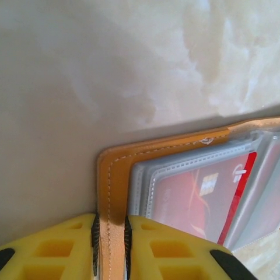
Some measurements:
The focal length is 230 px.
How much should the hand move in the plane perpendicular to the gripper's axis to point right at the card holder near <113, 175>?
Right: 0.0 inches, then up: 1.0 inches.
